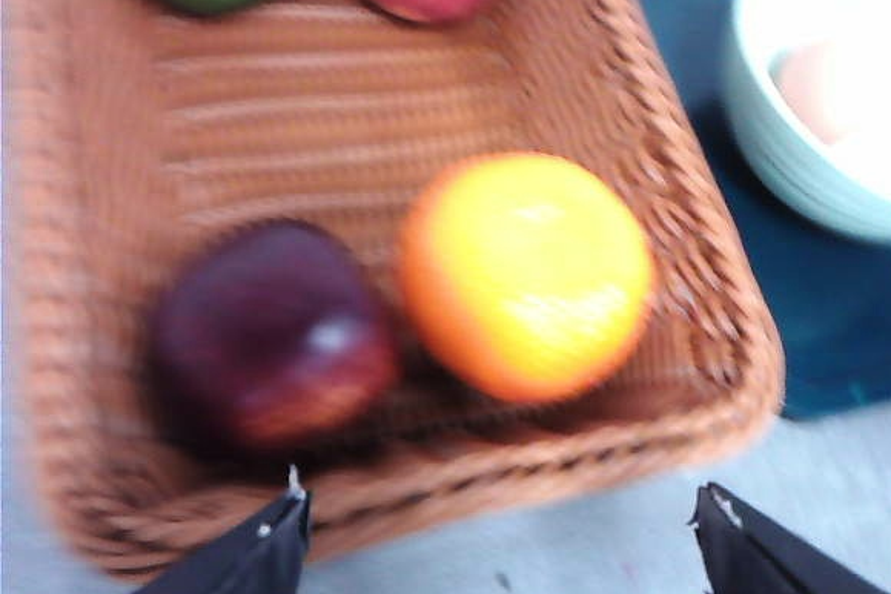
From the camera's point of view, which is nearer: the red apple located at (x=274, y=347) or the basket located at (x=169, y=129)?
Answer: the red apple
Quick check: width of the red apple located at (x=274, y=347)? I need it in metres.
Answer: 0.055 m
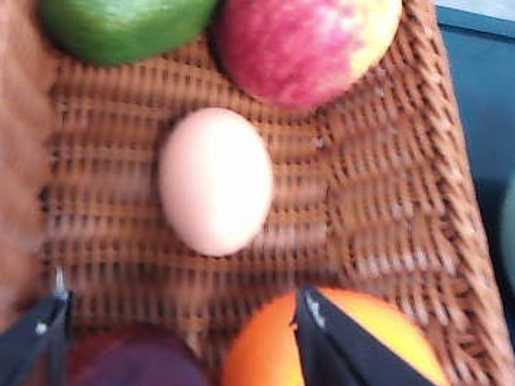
Quick check: width of the smooth pale egg located at (x=215, y=164)? I need it in metres.
Answer: 0.043 m
